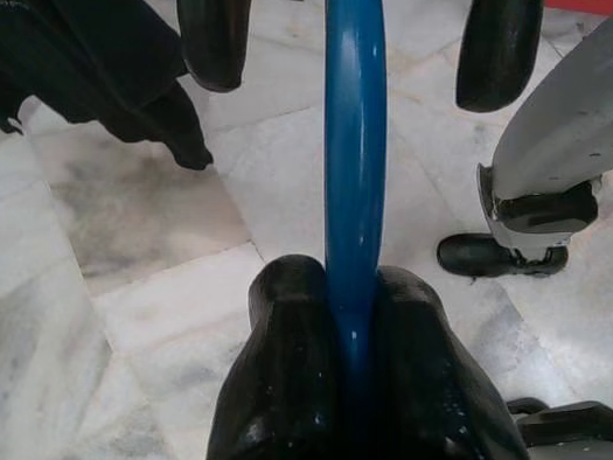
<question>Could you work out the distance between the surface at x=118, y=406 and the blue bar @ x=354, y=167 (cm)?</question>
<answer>85.0 centimeters</answer>
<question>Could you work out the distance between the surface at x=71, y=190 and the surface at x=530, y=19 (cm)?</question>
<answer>95.9 centimeters</answer>
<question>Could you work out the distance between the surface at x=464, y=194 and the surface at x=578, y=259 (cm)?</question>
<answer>19.9 centimeters</answer>
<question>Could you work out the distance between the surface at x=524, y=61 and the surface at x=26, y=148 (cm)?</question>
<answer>106.1 centimeters</answer>
